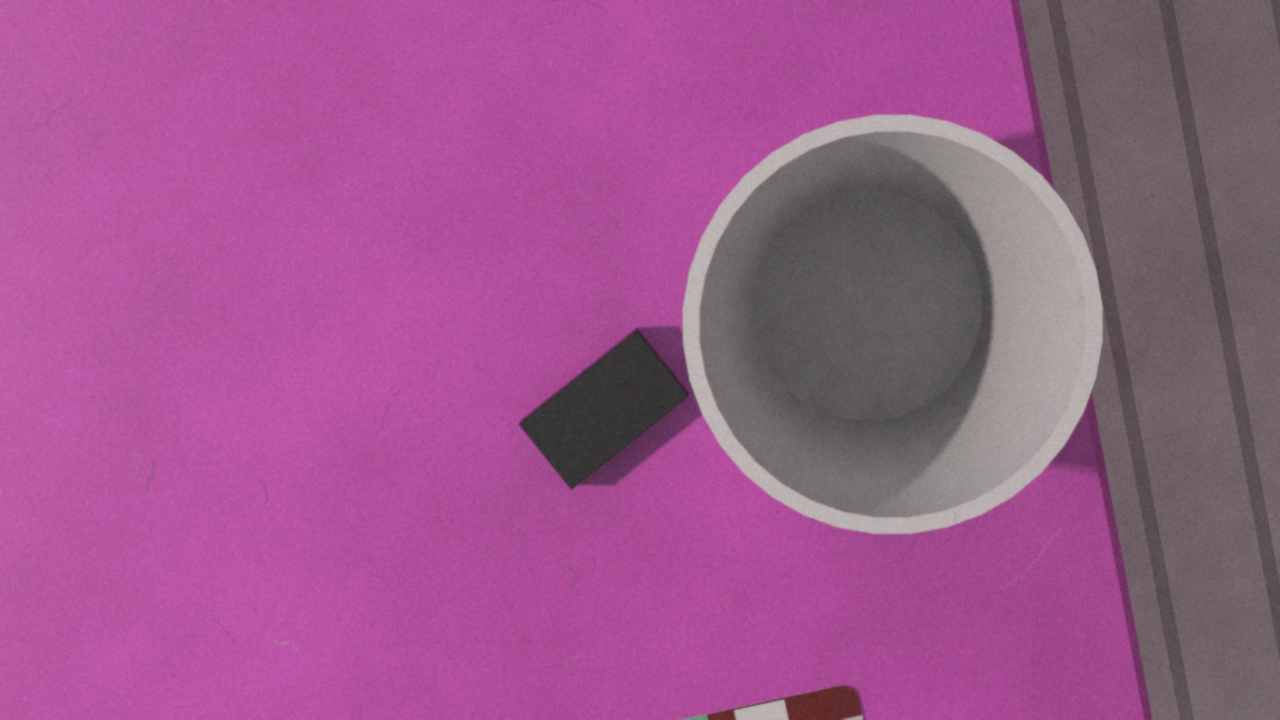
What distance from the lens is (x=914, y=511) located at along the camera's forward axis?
0.66 metres

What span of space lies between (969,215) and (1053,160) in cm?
67.9

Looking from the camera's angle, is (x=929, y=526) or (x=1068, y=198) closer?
(x=929, y=526)

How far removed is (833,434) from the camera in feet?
2.36

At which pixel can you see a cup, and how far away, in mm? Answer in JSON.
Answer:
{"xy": [892, 324], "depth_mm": 736}

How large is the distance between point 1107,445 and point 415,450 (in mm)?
686

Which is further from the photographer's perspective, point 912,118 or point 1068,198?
point 1068,198

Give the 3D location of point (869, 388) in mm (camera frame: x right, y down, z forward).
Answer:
(48, 6, 737)

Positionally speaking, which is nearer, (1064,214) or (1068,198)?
(1064,214)

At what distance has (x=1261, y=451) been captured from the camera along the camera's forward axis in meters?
1.39

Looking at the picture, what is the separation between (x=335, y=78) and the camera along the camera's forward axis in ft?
2.42

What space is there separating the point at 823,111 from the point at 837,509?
116 mm

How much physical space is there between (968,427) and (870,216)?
0.06 m

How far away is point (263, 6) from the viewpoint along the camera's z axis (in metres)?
0.74

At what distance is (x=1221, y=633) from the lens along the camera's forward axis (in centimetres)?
139.3

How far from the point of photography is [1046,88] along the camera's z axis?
4.533 ft

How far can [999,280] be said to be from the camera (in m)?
0.72

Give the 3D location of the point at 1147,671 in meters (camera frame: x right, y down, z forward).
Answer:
(0.199, 0.122, 1.394)
